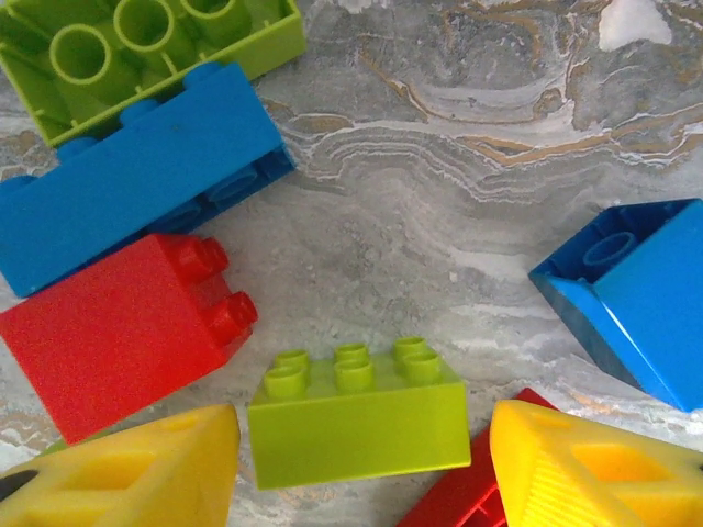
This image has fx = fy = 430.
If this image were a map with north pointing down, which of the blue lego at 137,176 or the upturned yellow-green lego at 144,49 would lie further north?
the blue lego
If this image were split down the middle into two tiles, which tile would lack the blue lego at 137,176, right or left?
right
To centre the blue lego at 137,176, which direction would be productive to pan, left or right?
left
